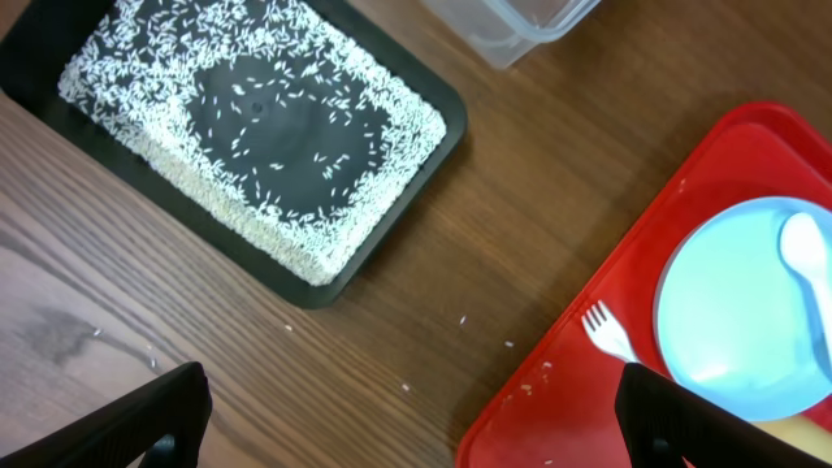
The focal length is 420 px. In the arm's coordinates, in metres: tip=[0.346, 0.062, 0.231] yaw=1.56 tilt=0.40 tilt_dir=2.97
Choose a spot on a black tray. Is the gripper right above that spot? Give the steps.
Black tray: at (56, 25)
Spot straight below the gripper: (395, 258)
Offset right in the image ≈ -0.233 m
Offset up in the image ≈ 0.163 m
Image right, in the arm's axes = (cos(yaw), sin(yaw)) = (cos(1.56), sin(1.56)) = (0.011, 1.000)
Image up, in the arm's axes = (-sin(yaw), cos(yaw)) = (-1.000, 0.011)
Move = offset right × image right + offset up × image up = -0.233 × (0.011, 1.000) + 0.163 × (-1.000, 0.011) = (-0.166, -0.231) m
Goal = tip + move = (0.346, 0.062) + (-0.166, -0.231) = (0.180, -0.169) m
Distance to move = √((-0.166)² + (-0.231)²) = 0.284 m
Lined up (within 0.02 m)? 0.284 ≥ 0.02, so no
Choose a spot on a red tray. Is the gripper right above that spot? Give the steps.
Red tray: at (544, 427)
Spot straight below the gripper: (395, 258)
Offset right in the image ≈ 0.127 m
Offset up in the image ≈ -0.143 m
Image right, in the arm's axes = (cos(yaw), sin(yaw)) = (cos(1.56), sin(1.56)) = (0.011, 1.000)
Image up, in the arm's axes = (-sin(yaw), cos(yaw)) = (-1.000, 0.011)
Move = offset right × image right + offset up × image up = 0.127 × (0.011, 1.000) + (-0.143) × (-1.000, 0.011) = (0.144, 0.125) m
Goal = tip + move = (0.346, 0.062) + (0.144, 0.125) = (0.490, 0.187) m
Distance to move = √(0.144² + 0.125²) = 0.191 m
Lined up (within 0.02 m)? 0.191 ≥ 0.02, so no
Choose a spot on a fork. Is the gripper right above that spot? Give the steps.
Fork: at (605, 330)
Spot straight below the gripper: (395, 258)
Offset right in the image ≈ 0.173 m
Offset up in the image ≈ -0.059 m
Image right, in the arm's axes = (cos(yaw), sin(yaw)) = (cos(1.56), sin(1.56)) = (0.011, 1.000)
Image up, in the arm's axes = (-sin(yaw), cos(yaw)) = (-1.000, 0.011)
Move = offset right × image right + offset up × image up = 0.173 × (0.011, 1.000) + (-0.059) × (-1.000, 0.011) = (0.061, 0.172) m
Goal = tip + move = (0.346, 0.062) + (0.061, 0.172) = (0.407, 0.234) m
Distance to move = √(0.061² + 0.172²) = 0.182 m
Lined up (within 0.02 m)? 0.182 ≥ 0.02, so no
